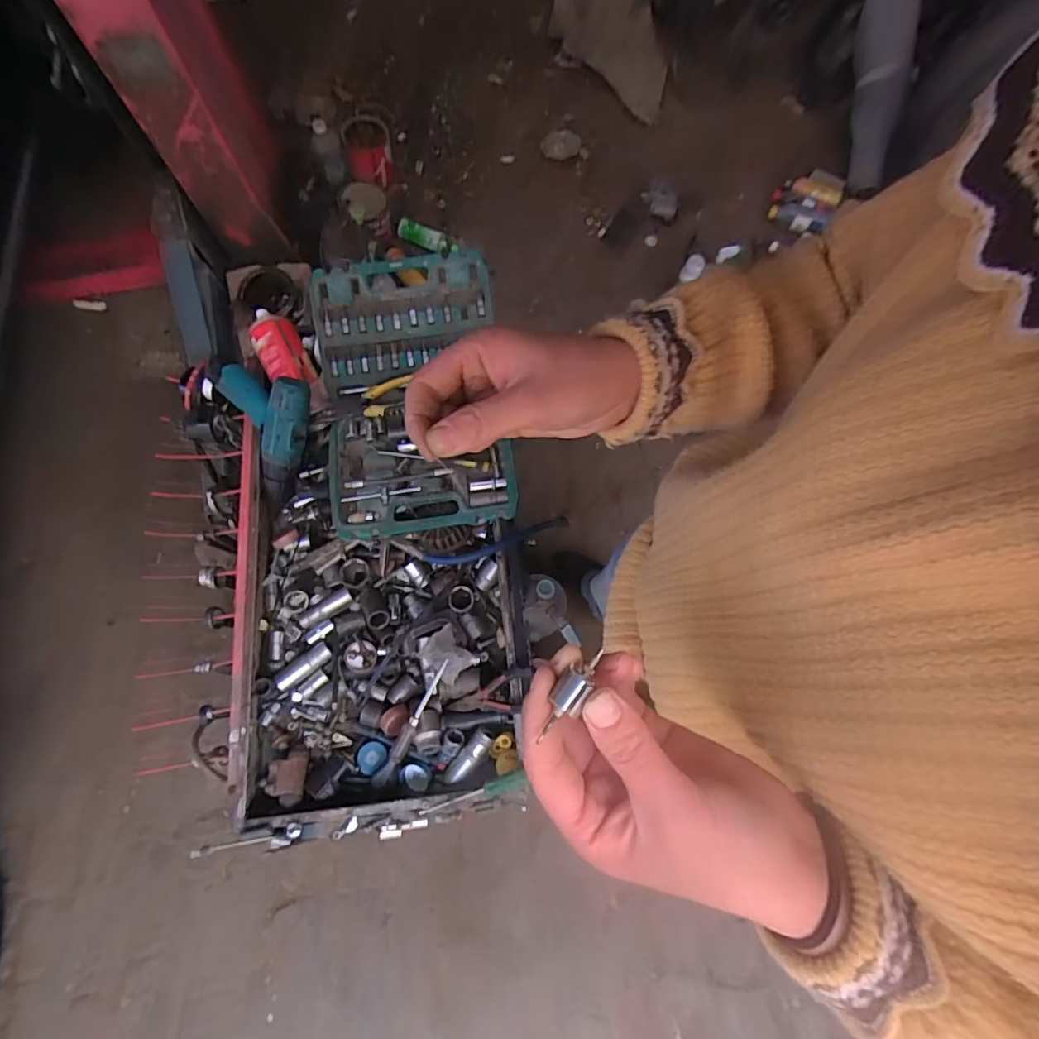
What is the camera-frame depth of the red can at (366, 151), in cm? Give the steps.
Edge pixels: (372, 114), (381, 187)
Actual size across the line of sight ≈ 21.4 cm
Apparent size = √((381 − 372)² + (187 − 114)²) = 74 px
Focal length ≈ 530 px
Distance = focal length × actual size / apparent size = 530 × 21.4 / 74 = 153.3 cm
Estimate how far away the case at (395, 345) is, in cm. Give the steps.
Edge pixels: (396, 260), (427, 532)
Actual size across the line of sight ≈ 36.9 cm
Apparent size = √((427 − 396)² + (532 − 260)²) = 274 px
Distance = focal length × actual size / apparent size = 530 × 36.9 / 274 = 71.4 cm
